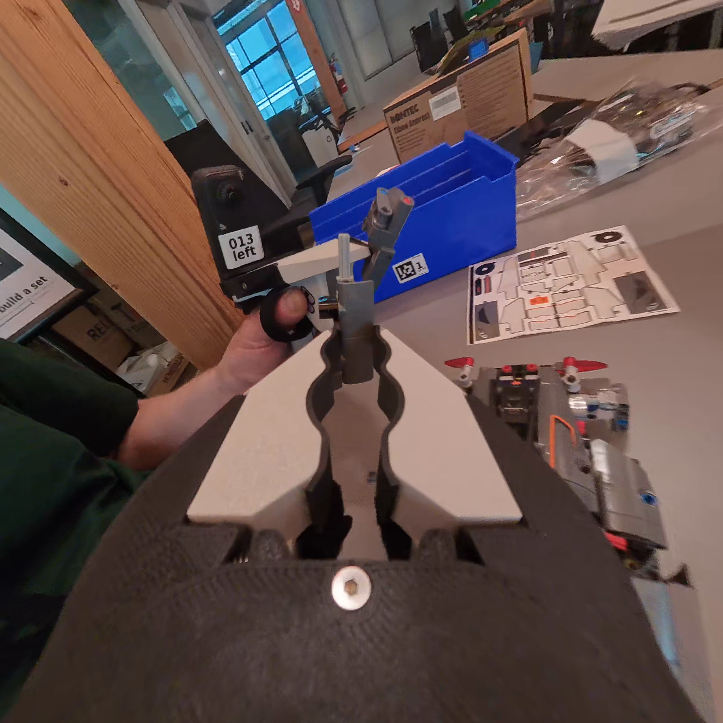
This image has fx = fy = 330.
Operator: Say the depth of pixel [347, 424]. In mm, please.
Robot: 328 mm
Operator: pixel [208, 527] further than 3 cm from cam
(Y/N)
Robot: Y
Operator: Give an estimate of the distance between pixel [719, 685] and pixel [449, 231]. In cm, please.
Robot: 38.4 cm
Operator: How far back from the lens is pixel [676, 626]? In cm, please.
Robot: 11.6 cm
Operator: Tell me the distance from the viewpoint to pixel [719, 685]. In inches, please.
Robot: 5.4 in
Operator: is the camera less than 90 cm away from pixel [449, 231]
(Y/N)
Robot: Y
